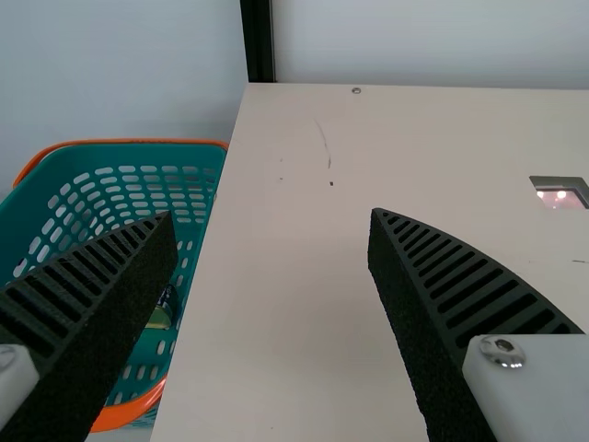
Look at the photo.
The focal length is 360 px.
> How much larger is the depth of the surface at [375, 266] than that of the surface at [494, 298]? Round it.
around 4 centimetres
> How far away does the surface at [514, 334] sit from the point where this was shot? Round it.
around 8 centimetres
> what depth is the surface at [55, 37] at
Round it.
around 57 centimetres
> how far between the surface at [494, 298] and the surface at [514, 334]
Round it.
around 1 centimetre
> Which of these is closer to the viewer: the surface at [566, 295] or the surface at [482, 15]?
the surface at [566, 295]
